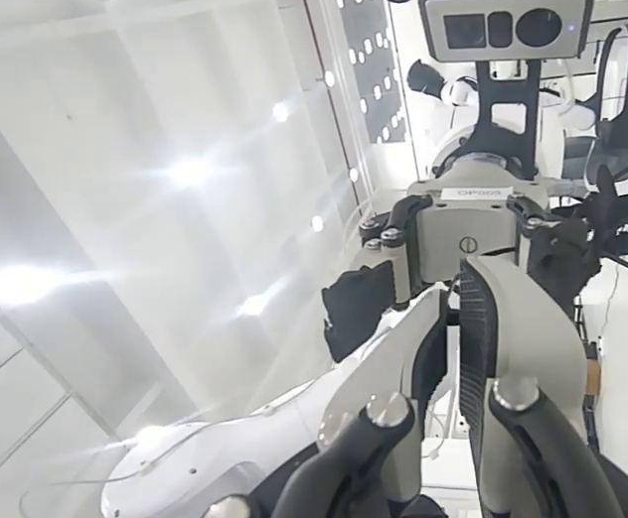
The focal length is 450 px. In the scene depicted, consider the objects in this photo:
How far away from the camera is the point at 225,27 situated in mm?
4858

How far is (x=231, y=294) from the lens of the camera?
4.833 m

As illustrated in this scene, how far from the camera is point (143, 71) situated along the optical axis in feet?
14.068

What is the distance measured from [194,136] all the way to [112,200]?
3.053ft

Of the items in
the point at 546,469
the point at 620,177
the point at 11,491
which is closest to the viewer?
the point at 546,469

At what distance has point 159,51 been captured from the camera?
173.06 inches

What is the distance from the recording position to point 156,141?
4372 millimetres

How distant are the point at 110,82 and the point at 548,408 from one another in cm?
455.7

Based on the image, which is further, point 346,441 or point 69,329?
point 69,329

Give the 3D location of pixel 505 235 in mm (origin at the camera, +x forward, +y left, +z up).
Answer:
(195, -90, 11)

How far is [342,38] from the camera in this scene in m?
5.824

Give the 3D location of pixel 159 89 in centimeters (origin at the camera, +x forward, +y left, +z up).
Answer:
(436.7, 116.7, 139.4)

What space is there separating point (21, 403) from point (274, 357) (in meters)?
2.055

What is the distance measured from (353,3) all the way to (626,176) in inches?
178.26

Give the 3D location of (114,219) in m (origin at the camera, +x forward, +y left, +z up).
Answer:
(4.137, 1.439, 0.283)

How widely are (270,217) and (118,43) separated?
187.0 centimetres

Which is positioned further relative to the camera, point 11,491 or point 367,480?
point 11,491

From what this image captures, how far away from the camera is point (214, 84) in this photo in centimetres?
473.6

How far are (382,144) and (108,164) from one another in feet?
10.364

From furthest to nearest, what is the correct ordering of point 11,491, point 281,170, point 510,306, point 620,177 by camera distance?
point 281,170 → point 11,491 → point 620,177 → point 510,306

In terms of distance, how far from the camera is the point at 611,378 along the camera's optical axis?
316.9 centimetres

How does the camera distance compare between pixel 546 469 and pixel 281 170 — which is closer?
pixel 546 469

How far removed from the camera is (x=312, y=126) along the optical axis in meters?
5.697
